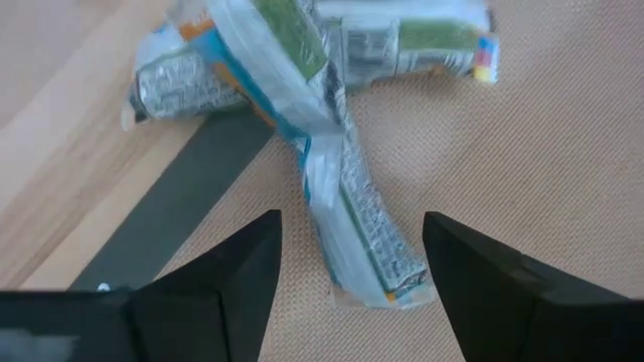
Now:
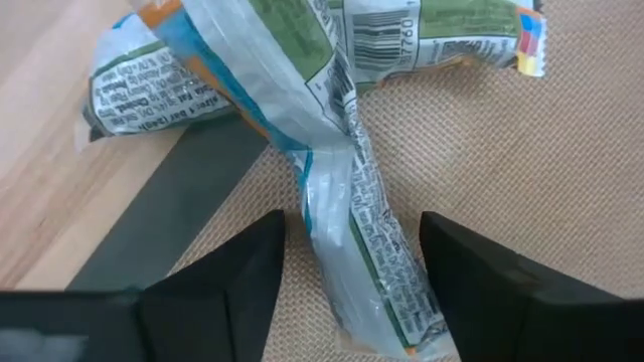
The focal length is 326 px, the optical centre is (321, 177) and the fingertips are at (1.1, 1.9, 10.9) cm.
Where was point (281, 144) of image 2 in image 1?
[285, 131]
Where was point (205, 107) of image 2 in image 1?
[228, 99]
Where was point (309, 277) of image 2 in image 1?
[306, 242]
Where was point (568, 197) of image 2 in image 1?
[521, 181]
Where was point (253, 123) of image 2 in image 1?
[263, 114]
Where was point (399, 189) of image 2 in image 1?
[382, 174]
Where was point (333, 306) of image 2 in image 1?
[327, 259]
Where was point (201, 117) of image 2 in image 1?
[223, 107]
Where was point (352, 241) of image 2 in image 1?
[342, 205]
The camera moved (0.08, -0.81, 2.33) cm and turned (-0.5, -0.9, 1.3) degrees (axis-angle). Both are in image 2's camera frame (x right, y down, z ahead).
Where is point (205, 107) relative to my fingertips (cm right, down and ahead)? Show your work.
Match in image 1: (228, 99)
Lens distortion: small
Corrected for the turn = (228, 99) rotated by (0.5, 0.9, -1.3) degrees = (232, 98)
Parallax in x = 232 - 205 = 27 px
Pixels from centre = 232 - 321 = -89 px
Depth = (focal length * move right - pixels from centre * move ahead) / parallax = (326 * 0.08 - (-89) * 2.33) / 27 = (26.08 - (-207.37)) / 27 = 233.45 / 27 = 8.6 cm
Right of the camera = (x - centre x) * depth / focal length = (205 - 321) * 8.6 / 326 = -3.1 cm
Down from the camera = (y - centre y) * depth / focal length = (107 - 177) * 8.6 / 326 = -1.8 cm
From the fingertips = (right, down, depth) - fingertips = (-3.1, -1.8, 8.6) - (1.1, 1.9, 10.9) = (-4.2, -3.7, -2.3) cm
If I closed now, would that point be between the fingertips? no
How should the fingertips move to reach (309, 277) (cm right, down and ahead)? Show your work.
Match in image 1: (306, 242)
Lens distortion: small
Corrected for the turn = (306, 242) rotated by (0.5, 0.9, -1.3) degrees = (313, 239)
Parallax in y = 239 - 277 = -38 px
Pixels from centre = 239 - 177 = 62 px
Depth = (focal length * move down - pixels from centre * move ahead) / parallax = (326 * (-0.81) - 62 * 2.33) / (-38) = (-264.06 - 144.46) / (-38) = -408.52 / (-38) = 10.8 cm
Right of the camera = (x - centre x) * depth / focal length = (309 - 321) * 10.8 / 326 = -0.4 cm
Down from the camera = (y - centre y) * depth / focal length = (277 - 177) * 10.8 / 326 = 3.3 cm
From the fingertips = (right, down, depth) - fingertips = (-0.4, 3.3, 10.8) - (1.1, 1.9, 10.9) = (-1.5, 1.4, -0.1) cm
If I closed now, would that point be between the fingertips? maybe
